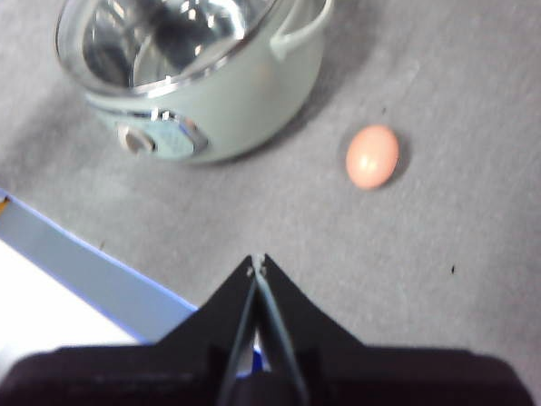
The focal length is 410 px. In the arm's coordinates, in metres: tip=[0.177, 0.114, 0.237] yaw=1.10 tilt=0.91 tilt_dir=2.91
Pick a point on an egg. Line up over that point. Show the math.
Egg: at (374, 149)
Spot straight below the gripper: (337, 353)
Offset right in the image ≈ 0.049 m
Offset up in the image ≈ 0.157 m
Image right, in the arm's axes = (cos(yaw), sin(yaw)) = (cos(1.10), sin(1.10)) = (0.454, 0.891)
Image up, in the arm's axes = (-sin(yaw), cos(yaw)) = (-0.891, 0.454)
Move = offset right × image right + offset up × image up = 0.049 × (0.454, 0.891) + 0.157 × (-0.891, 0.454) = (-0.118, 0.115) m
Target = tip + move = (0.177, 0.114) + (-0.118, 0.115) = (0.059, 0.229) m
Length of the move = √((-0.118)² + 0.115²) = 0.165 m
Already lined up (within 0.02 m)? 0.165 ≥ 0.02, so no
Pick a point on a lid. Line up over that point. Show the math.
Lid: at (138, 31)
Spot straight below the gripper: (337, 353)
Offset right in the image ≈ -0.196 m
Offset up in the image ≈ 0.348 m
Image right, in the arm's axes = (cos(yaw), sin(yaw)) = (cos(1.10), sin(1.10)) = (0.454, 0.891)
Image up, in the arm's axes = (-sin(yaw), cos(yaw)) = (-0.891, 0.454)
Move = offset right × image right + offset up × image up = -0.196 × (0.454, 0.891) + 0.348 × (-0.891, 0.454) = (-0.399, -0.017) m
Target = tip + move = (0.177, 0.114) + (-0.399, -0.017) = (-0.222, 0.097) m
Length of the move = √((-0.399)² + (-0.017)²) = 0.399 m
Already lined up (within 0.02 m)? 0.399 ≥ 0.02, so no
